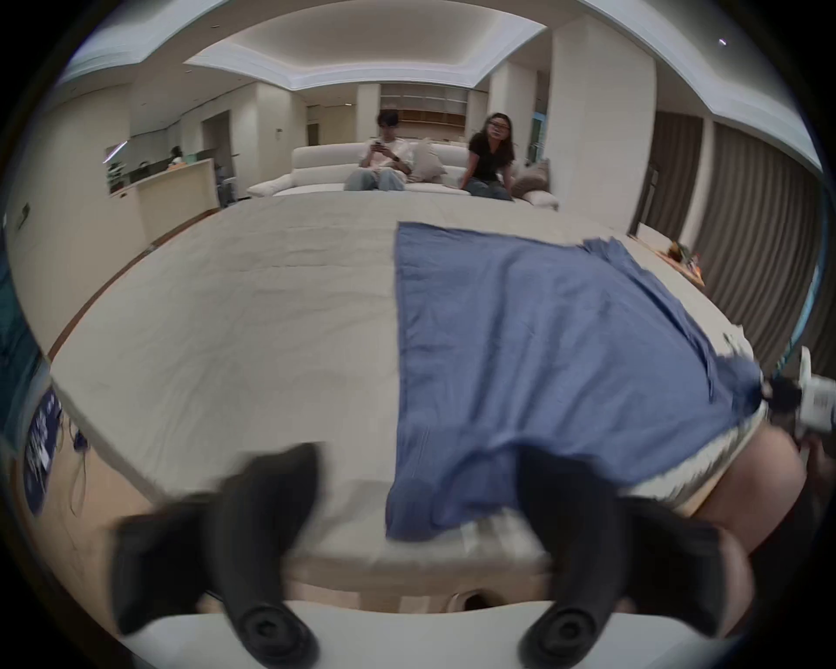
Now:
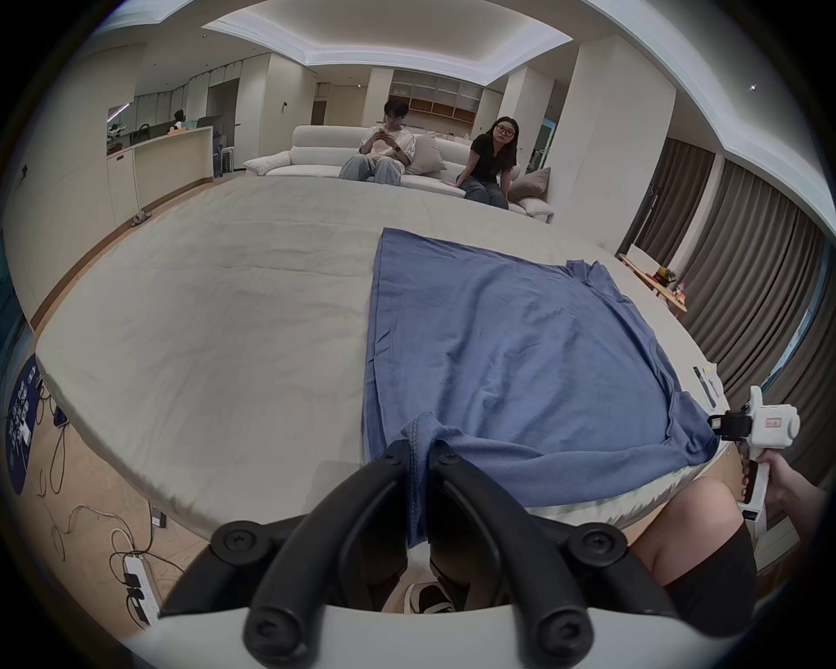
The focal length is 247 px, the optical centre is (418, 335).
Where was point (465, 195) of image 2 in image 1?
[470, 194]
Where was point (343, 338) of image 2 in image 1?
[372, 320]
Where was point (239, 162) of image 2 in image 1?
[242, 191]
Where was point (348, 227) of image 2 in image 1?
[361, 226]
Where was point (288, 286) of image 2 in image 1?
[308, 280]
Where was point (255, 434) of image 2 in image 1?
[281, 424]
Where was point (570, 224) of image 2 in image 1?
[577, 211]
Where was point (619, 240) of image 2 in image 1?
[627, 221]
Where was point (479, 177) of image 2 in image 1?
[480, 176]
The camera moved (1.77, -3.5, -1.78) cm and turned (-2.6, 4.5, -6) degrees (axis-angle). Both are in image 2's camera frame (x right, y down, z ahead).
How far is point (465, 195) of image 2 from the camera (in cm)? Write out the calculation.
In image 1: (470, 194)
Lens distortion: too large to triangulate
Estimated depth: about 166.5 cm
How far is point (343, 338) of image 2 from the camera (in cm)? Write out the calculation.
In image 1: (372, 320)
Lens distortion: small
Corrected for the turn = (372, 320) rotated by (2.6, -4.5, 6) degrees = (354, 302)
Disparity in y = 302 - 338 = -36 px
Pixels from centre = 302 - 335 = -33 px
Depth = (focal length * move down - pixels from centre * move ahead) / disparity = (247 * (-3.5) - (-33) * (-1.78)) / (-36) = (-864.5 - 58.74) / (-36) = -923.24 / (-36) = 25.6 cm
